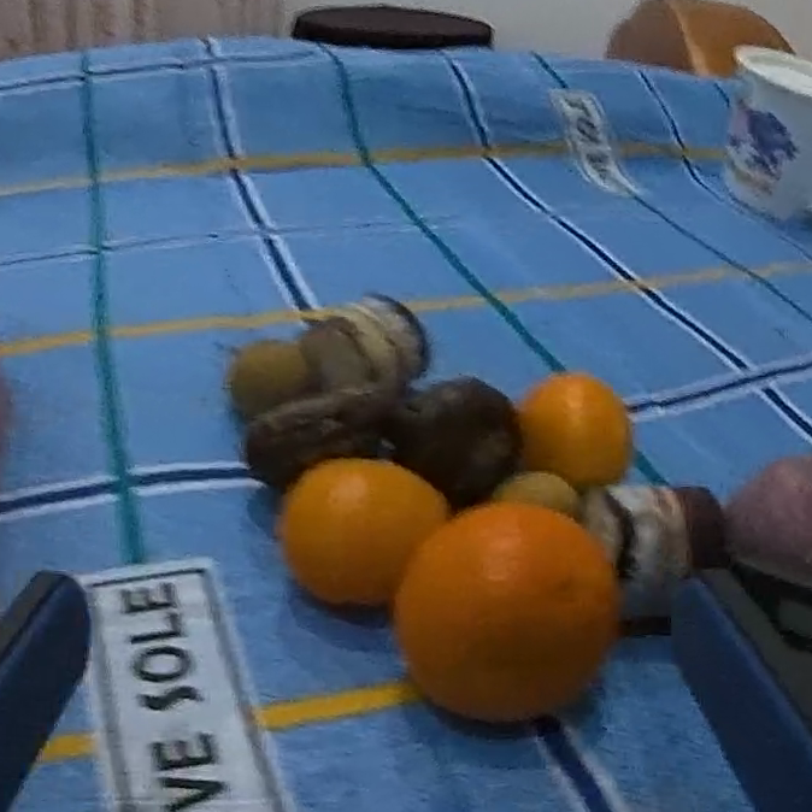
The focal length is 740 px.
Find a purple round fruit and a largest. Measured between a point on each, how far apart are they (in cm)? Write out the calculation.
Purple round fruit: pixel (808, 521), depth ~ 14.3 cm
Largest: pixel (505, 609), depth ~ 13.0 cm
Gap in the image plane ~ 7.4 cm
Depth gap = 14.3 - 13.0 = 1.3 cm
Straight-line distance = sqrt(gap in the image plane**2 + depth gap**2) = sqrt(7.4**2 + 1.3**2) = 7.5 cm
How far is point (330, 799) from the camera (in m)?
0.130
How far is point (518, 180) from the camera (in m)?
0.417
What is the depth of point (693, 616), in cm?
10.1
